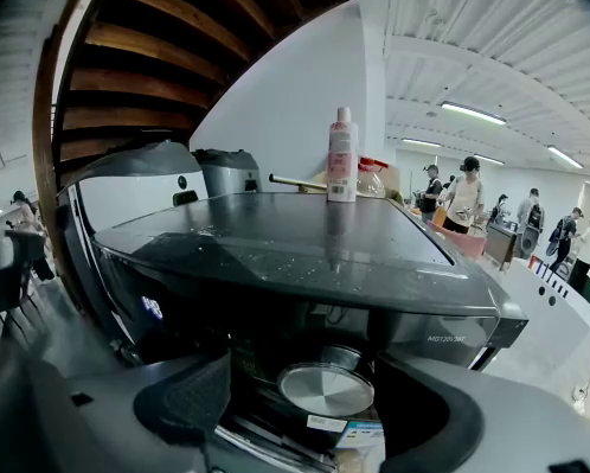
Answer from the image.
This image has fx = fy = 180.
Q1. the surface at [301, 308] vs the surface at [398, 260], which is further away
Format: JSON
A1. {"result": "surface at [398, 260]"}

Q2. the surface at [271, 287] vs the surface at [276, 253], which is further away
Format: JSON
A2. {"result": "surface at [276, 253]"}

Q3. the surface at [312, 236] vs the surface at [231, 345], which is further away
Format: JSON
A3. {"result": "surface at [312, 236]"}

